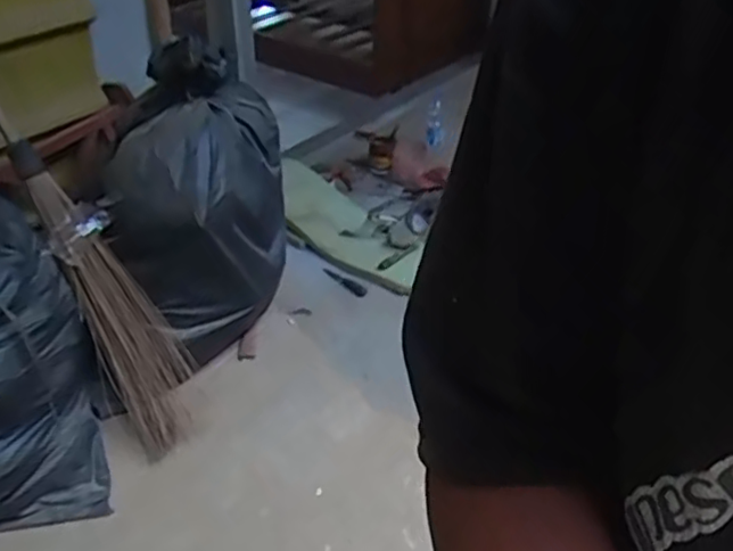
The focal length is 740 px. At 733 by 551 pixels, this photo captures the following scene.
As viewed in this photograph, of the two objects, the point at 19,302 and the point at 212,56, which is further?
the point at 212,56

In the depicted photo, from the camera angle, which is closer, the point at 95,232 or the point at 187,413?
the point at 95,232

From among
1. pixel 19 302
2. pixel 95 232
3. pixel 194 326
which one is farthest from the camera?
pixel 194 326

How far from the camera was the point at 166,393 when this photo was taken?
5.569ft

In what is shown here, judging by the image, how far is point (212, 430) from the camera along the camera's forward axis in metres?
1.675

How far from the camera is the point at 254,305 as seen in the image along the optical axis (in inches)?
71.13

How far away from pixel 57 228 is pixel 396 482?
0.885 m

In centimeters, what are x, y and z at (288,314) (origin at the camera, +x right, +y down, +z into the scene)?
(-20.7, 10.4, 197.1)

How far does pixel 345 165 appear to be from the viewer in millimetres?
2749

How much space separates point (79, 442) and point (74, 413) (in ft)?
0.203

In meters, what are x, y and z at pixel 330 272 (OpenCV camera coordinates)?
(-0.104, -0.008, 2.163)

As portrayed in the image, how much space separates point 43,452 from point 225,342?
49.4 cm

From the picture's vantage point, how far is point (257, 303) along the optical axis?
180.6 centimetres

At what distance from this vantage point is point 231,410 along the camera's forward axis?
172.3 cm

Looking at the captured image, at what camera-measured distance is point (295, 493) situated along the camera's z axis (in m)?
1.590

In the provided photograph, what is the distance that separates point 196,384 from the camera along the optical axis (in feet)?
5.779

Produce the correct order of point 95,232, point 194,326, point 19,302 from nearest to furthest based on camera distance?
point 19,302 → point 95,232 → point 194,326

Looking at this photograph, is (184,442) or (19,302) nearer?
(19,302)

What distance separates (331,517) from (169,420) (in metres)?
0.427

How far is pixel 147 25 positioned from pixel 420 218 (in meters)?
0.956

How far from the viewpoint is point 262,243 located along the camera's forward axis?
1.701 metres

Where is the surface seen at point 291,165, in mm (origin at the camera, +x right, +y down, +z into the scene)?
(-255, -375, 2539)

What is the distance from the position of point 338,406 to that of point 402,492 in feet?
0.872
